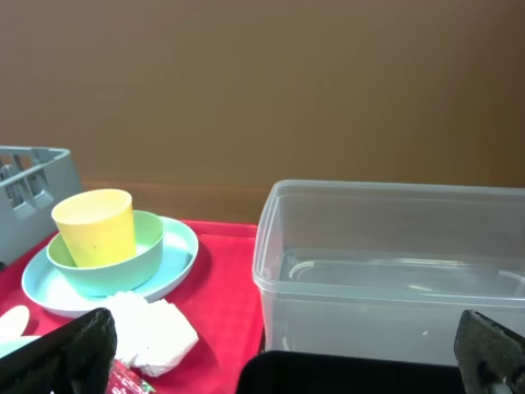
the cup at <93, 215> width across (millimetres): 69
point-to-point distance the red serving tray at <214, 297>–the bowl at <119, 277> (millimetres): 96
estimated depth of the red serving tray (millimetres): 374
